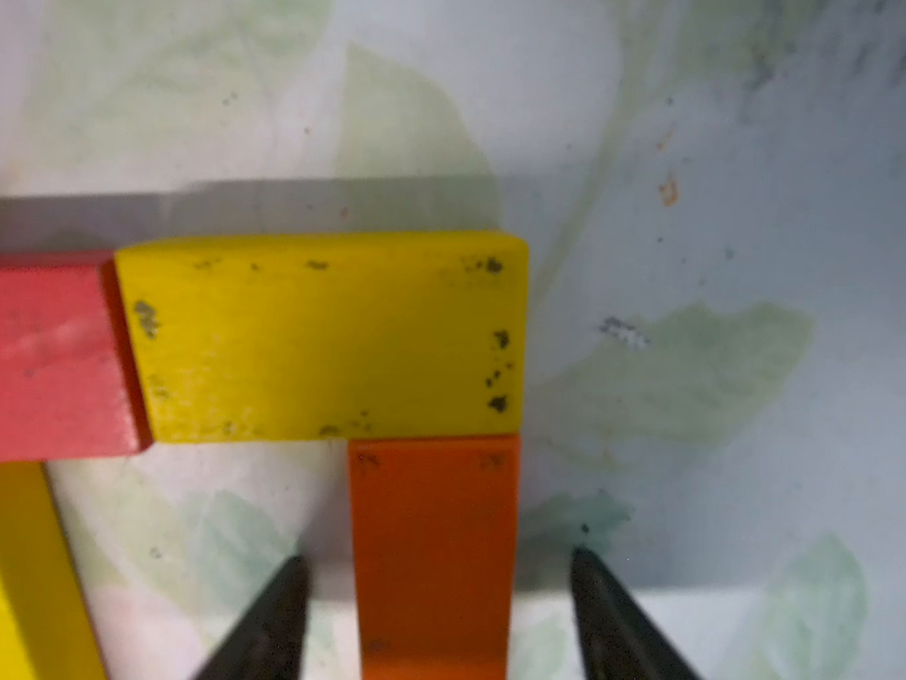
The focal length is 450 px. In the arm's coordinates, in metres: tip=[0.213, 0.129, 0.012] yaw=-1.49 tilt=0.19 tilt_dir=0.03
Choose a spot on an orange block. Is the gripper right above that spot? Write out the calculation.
Orange block: pixel (433, 593)
Going straight down, the gripper lands at: (445, 567)
Offset right in the image ≈ -0.003 m
Offset up in the image ≈ 0.006 m, after correcting for the viewing angle (in raw pixels, the point is below the landing spot)
Image right, in the arm's axes = (cos(yaw), sin(yaw)) = (cos(-1.49), sin(-1.49)) = (0.081, -0.997)
Image up, in the arm's axes = (-sin(yaw), cos(yaw)) = (0.997, 0.081)
Move = offset right × image right + offset up × image up = -0.003 × (0.081, -0.997) + 0.006 × (0.997, 0.081) = (0.006, 0.003) m
Target = tip + move = (0.213, 0.129) + (0.006, 0.003) = (0.219, 0.132) m
Distance to move = √(0.006² + 0.003²) = 0.007 m
Lined up (within 0.02 m)? 0.007 < 0.02, so yes
